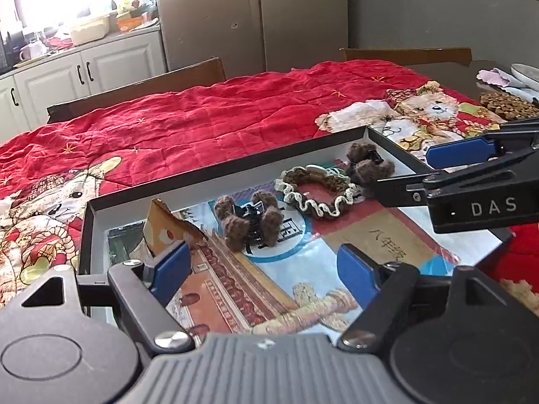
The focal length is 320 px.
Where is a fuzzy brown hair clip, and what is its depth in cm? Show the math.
Position in the image: (254, 223)
Endpoints: (222, 224), (282, 215)
Span in pixels = √((282 - 222)² + (224 - 215)²) = 61 px
Actual span ≈ 4.9 cm
Distance = focal length · actual span / span in pixels = 320 · 4.9 / 61 = 25.7 cm
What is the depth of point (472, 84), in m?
0.636
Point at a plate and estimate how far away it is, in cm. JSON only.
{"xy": [535, 78], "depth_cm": 61.3}
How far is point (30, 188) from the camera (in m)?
0.368
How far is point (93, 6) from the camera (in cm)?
165.3
